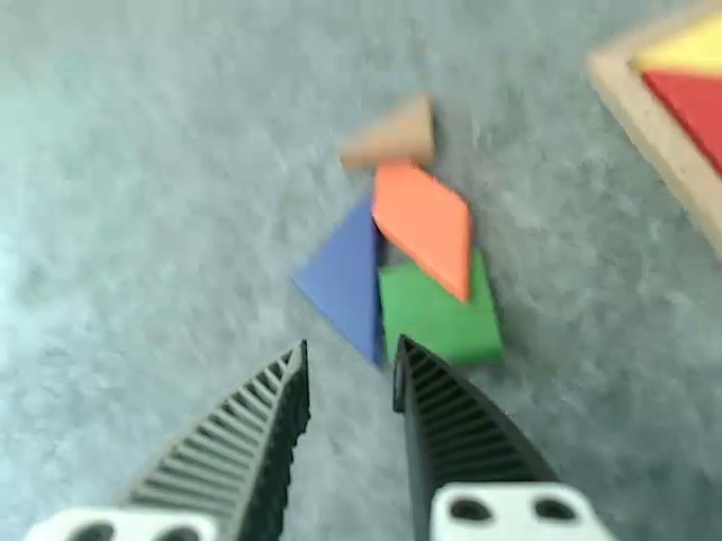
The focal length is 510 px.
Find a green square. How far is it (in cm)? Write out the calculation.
Position in the image: (440, 319)
Edges: (381, 321), (493, 304)
Apparent span = sqrt((493 - 381)^2 + (321 - 304)^2) = 113 px
Real span: about 3.6 cm
Distance from the camera = focal length * real span / apparent span = 510 * 3.6 / 113 = 16.2 cm
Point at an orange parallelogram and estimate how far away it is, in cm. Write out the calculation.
Position in the image: (423, 223)
Edges: (405, 252), (457, 193)
Apparent span = sqrt((457 - 405)^2 + (252 - 193)^2) = 79 px
Real span: about 2.7 cm
Distance from the camera = focal length * real span / apparent span = 510 * 2.7 / 79 = 17.4 cm
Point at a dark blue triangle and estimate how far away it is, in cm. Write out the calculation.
Position in the image: (344, 276)
Edges: (293, 281), (378, 280)
Apparent span = sqrt((378 - 293)^2 + (281 - 280)^2) = 85 px
Real span: about 3.1 cm
Distance from the camera = focal length * real span / apparent span = 510 * 3.1 / 85 = 18.6 cm
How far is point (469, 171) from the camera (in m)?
0.186
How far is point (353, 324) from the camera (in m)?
0.171
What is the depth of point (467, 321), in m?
0.158
